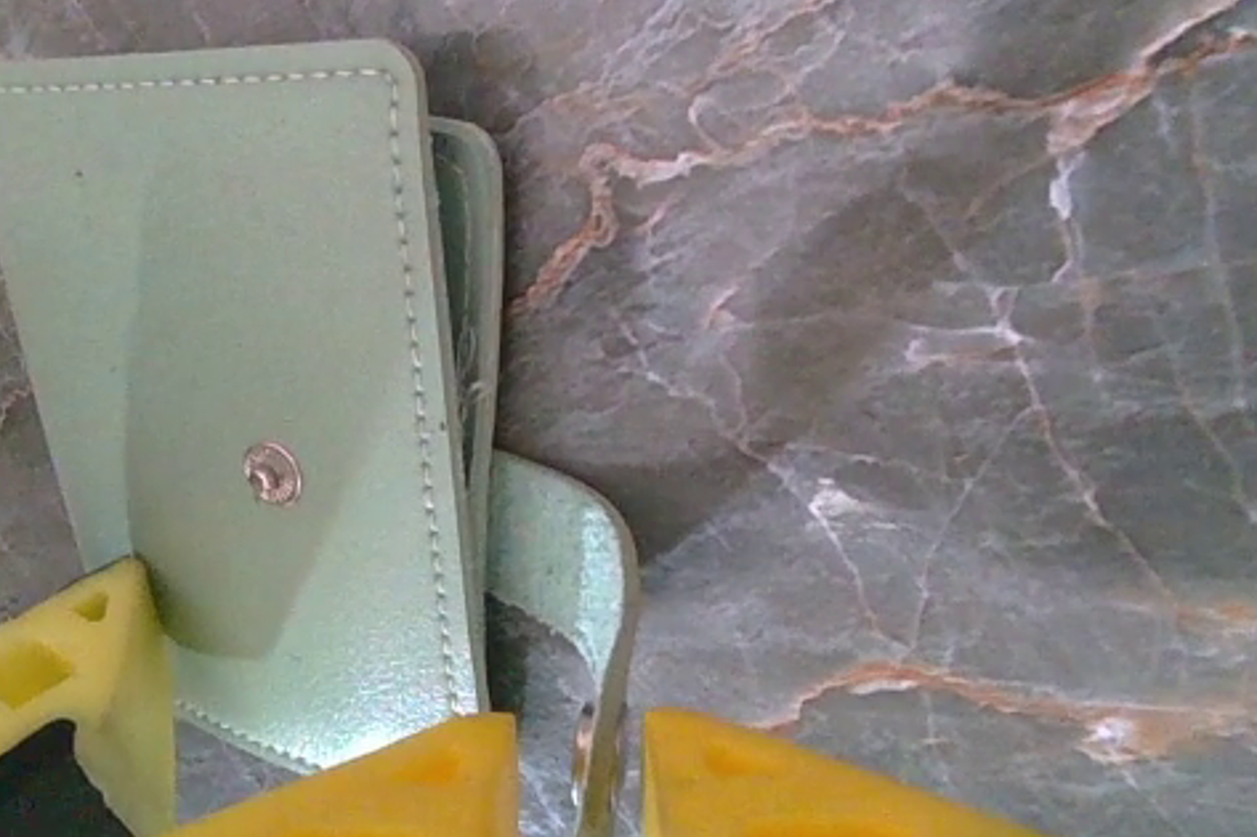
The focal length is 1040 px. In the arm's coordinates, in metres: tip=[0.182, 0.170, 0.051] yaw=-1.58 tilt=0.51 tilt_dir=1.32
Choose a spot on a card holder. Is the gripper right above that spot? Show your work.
Card holder: pixel (213, 373)
Going straight down, the gripper lands at: (728, 560)
Gap right in the picture ~ -0.065 m
Gap up in the picture ~ 0.018 m
Picture right, in the arm's axes = (cos(yaw), sin(yaw)) = (cos(-1.58), sin(-1.58)) = (-0.009, -1.000)
Picture up, in the arm's axes = (-sin(yaw), cos(yaw)) = (1.000, -0.009)
Move = gap right * picture right + gap up * picture up = -0.065 * (-0.009, -1.000) + 0.018 * (1.000, -0.009) = (0.019, 0.065) m
New position = tip + move = (0.182, 0.170) + (0.019, 0.065) = (0.201, 0.235) m
Length of the move = sqrt(0.019**2 + 0.065**2) = 0.068 m
Lined up (within 0.02 m)? 0.068 >= 0.02, so no
